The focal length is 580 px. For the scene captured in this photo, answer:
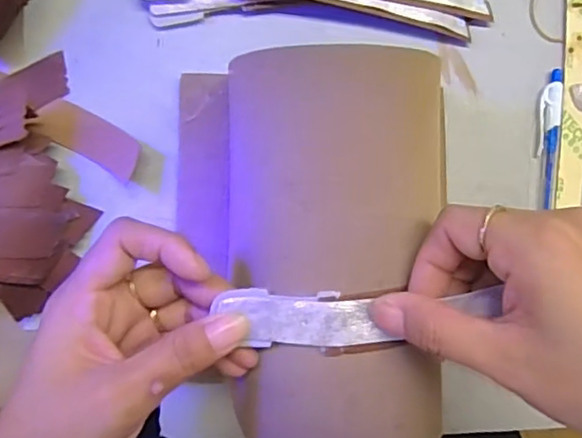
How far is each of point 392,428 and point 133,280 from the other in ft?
0.43

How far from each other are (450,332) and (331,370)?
56 mm

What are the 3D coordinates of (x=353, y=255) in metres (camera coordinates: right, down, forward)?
(0.028, 0.016, 0.254)

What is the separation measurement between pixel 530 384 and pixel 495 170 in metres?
0.20

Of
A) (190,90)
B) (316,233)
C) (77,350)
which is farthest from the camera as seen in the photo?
(190,90)

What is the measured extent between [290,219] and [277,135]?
4.2 cm

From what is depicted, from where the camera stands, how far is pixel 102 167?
13.97 inches

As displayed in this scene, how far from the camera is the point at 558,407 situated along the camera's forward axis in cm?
19.2

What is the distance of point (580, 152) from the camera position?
1.194 feet

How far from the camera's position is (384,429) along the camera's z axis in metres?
0.25

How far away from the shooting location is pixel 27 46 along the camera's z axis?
13.50 inches

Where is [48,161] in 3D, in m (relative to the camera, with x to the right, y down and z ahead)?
(-0.136, -0.033, 0.334)

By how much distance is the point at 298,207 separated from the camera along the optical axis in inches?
10.64

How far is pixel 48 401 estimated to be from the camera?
23.6 centimetres

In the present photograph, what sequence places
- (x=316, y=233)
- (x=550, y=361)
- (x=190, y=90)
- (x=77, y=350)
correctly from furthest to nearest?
(x=190, y=90) → (x=316, y=233) → (x=77, y=350) → (x=550, y=361)

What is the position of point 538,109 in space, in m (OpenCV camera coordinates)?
(0.161, -0.071, 0.359)

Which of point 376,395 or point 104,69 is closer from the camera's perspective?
point 376,395

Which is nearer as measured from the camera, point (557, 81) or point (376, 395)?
point (376, 395)

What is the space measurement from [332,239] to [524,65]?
0.651 feet

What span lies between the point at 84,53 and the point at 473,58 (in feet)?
0.79

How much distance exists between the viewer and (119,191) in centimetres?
35.8

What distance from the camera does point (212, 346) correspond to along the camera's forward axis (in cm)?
25.3
